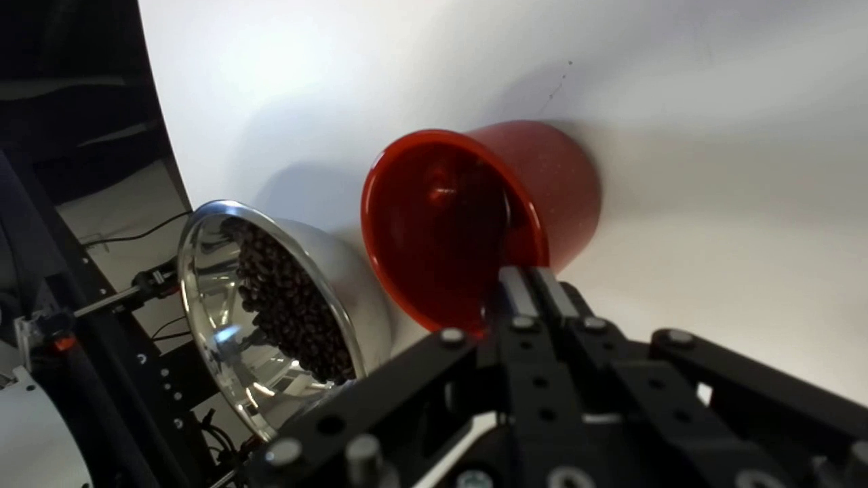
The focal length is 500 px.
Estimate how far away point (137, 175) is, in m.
1.673
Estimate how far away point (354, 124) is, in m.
0.323
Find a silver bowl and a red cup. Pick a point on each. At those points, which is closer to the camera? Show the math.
Silver bowl: pixel (269, 388), depth ~ 40.6 cm
Red cup: pixel (480, 197), depth ~ 26.5 cm
Depths: 26.5 < 40.6
Answer: red cup
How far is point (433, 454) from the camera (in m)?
0.113
